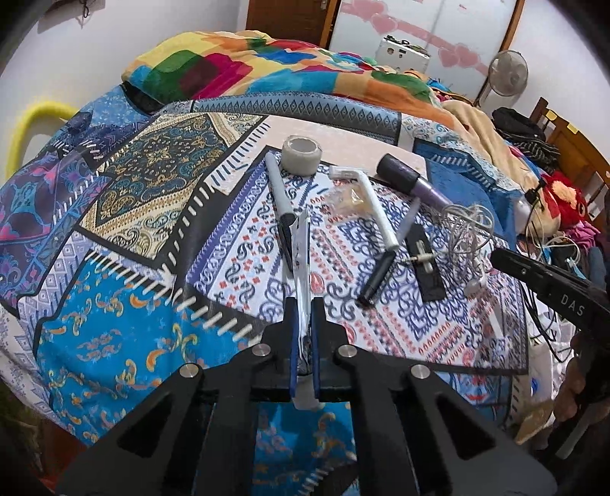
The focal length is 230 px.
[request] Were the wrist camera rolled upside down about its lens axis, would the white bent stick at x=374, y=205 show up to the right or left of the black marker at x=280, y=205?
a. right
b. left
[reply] b
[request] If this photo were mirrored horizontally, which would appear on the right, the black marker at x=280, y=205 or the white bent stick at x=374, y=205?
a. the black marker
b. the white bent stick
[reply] a
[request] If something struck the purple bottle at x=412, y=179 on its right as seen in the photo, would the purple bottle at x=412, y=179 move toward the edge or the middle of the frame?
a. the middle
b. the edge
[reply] a
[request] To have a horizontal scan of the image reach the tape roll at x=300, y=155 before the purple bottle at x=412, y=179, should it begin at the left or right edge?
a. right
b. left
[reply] b
